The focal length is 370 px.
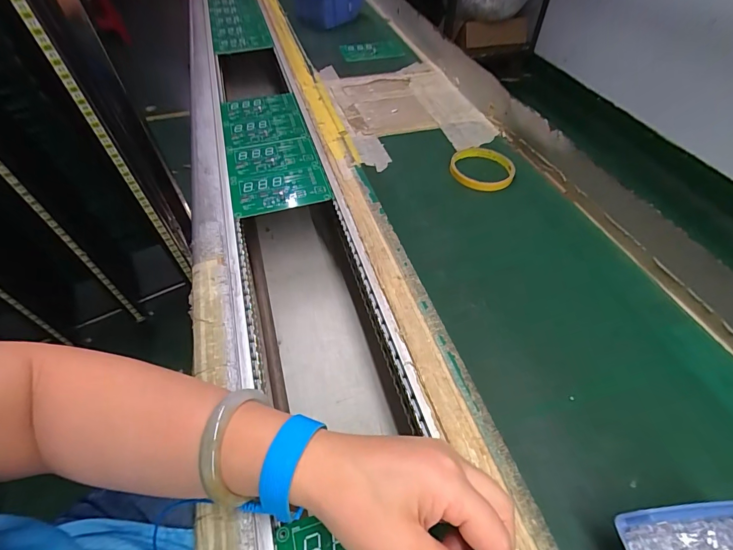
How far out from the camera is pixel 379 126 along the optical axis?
582 mm

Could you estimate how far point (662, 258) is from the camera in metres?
0.372

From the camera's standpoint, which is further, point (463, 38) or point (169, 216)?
point (463, 38)

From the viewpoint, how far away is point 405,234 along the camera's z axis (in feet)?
1.343

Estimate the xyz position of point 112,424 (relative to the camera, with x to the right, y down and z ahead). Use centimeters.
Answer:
(-16.1, 9.5, 23.7)

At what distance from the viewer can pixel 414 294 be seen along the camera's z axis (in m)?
0.362

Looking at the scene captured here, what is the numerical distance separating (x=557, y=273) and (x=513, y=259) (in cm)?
4.6

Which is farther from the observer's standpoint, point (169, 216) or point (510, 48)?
point (510, 48)

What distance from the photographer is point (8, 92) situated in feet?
2.664

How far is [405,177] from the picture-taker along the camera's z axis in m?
0.493

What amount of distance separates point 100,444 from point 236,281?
0.182 meters

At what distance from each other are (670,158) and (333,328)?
2.076 metres

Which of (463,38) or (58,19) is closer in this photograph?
(58,19)

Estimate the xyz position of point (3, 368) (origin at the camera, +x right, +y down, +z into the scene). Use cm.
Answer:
(-23.4, 6.0, 24.1)

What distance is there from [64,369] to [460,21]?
228.6 cm

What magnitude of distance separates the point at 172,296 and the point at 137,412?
93.2 centimetres

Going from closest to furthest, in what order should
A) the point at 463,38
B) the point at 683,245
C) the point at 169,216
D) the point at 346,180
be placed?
the point at 683,245 < the point at 346,180 < the point at 169,216 < the point at 463,38

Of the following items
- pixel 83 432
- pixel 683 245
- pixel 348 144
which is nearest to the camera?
pixel 83 432

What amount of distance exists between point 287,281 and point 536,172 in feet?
1.286

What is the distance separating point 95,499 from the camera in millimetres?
417

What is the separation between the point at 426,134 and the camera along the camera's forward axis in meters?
0.573

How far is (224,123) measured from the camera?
2.036 feet

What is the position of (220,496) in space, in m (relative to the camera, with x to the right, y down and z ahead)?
(-0.087, 0.132, 0.223)
